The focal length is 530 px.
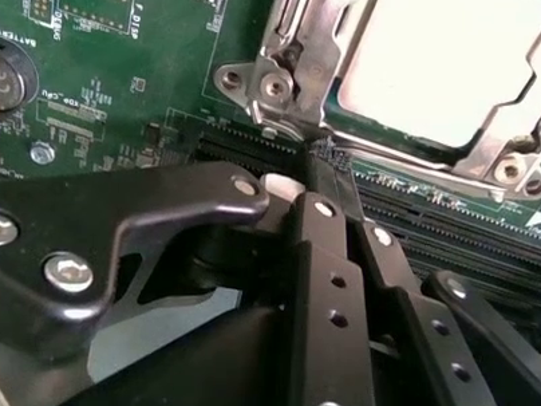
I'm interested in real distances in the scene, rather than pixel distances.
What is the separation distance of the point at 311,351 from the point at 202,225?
4.1 centimetres

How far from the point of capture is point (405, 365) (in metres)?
0.09

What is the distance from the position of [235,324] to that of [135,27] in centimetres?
9.4

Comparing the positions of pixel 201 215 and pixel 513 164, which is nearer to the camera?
pixel 201 215

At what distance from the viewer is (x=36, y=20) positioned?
147 mm

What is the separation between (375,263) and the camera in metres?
0.12

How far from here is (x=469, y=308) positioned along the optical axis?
0.11m

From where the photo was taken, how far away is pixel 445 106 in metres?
0.14

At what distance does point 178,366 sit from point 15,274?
0.081 ft

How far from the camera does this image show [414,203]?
16.1cm

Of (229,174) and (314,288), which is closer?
(314,288)

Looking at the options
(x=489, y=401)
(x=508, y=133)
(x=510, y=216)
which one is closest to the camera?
(x=489, y=401)

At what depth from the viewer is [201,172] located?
11.2 cm

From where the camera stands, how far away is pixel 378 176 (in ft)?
0.53

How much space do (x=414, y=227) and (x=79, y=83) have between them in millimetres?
111

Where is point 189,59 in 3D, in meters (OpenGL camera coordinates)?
(-0.022, 0.040, -0.147)

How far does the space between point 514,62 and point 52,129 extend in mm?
135

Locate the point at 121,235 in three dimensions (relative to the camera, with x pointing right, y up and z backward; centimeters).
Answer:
(-2.4, -0.5, -8.6)

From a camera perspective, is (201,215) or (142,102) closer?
(201,215)

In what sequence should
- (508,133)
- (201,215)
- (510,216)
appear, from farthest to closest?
(510,216)
(508,133)
(201,215)

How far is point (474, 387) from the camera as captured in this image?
0.08 meters

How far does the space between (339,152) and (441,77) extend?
0.04 metres

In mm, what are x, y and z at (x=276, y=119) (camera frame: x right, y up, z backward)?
(2, 23, -150)
